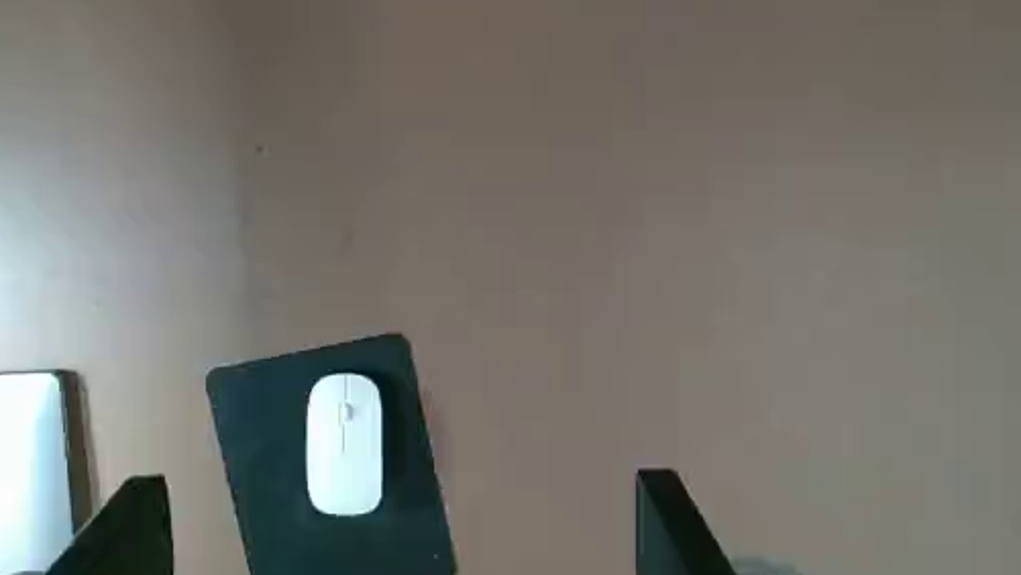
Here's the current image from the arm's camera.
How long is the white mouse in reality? around 4.3 inches
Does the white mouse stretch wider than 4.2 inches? no
